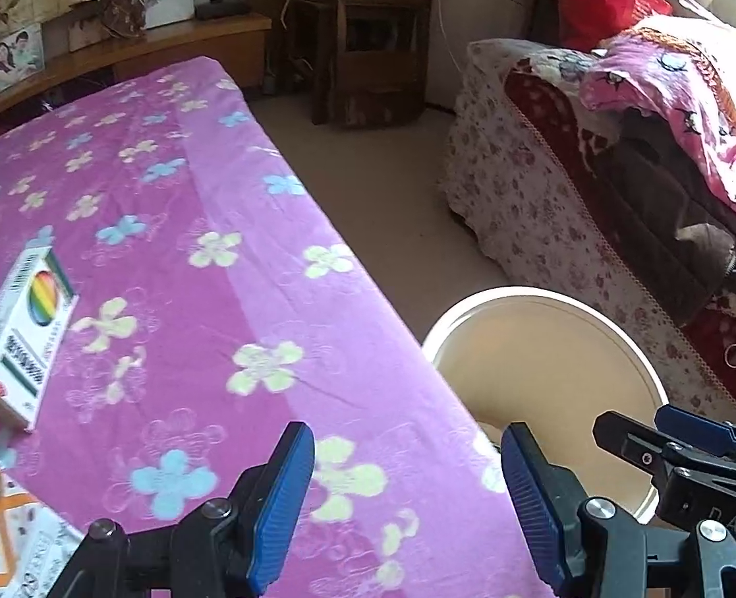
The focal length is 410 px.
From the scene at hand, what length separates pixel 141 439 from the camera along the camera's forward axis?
6.99 inches

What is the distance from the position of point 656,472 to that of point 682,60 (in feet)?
2.079

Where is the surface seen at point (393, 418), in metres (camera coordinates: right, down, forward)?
(0.013, 0.061, 0.201)

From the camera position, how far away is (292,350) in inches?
8.80

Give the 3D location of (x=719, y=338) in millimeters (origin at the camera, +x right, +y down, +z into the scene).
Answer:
(487, 45, 404)

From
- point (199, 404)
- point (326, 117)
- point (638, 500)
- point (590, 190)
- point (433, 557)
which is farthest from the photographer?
point (326, 117)

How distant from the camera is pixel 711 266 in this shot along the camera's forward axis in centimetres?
40.6

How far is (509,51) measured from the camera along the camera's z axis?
2.148 ft

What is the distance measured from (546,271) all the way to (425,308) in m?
0.262

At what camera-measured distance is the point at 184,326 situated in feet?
0.744

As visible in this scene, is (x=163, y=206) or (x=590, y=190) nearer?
(x=163, y=206)

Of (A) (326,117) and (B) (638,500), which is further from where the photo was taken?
(A) (326,117)

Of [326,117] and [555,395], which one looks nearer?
[555,395]

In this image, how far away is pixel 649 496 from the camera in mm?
255

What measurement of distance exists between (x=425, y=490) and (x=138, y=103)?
0.596 metres

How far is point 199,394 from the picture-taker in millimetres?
199

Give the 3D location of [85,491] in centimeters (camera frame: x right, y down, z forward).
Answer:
(-14.8, 9.3, 15.3)

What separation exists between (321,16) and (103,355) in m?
1.306

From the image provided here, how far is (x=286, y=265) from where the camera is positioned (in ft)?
0.876

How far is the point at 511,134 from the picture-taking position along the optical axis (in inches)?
28.33

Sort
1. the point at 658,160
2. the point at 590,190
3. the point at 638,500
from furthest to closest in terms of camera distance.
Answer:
1. the point at 590,190
2. the point at 658,160
3. the point at 638,500

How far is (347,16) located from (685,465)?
1.424m

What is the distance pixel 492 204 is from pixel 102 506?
877 millimetres
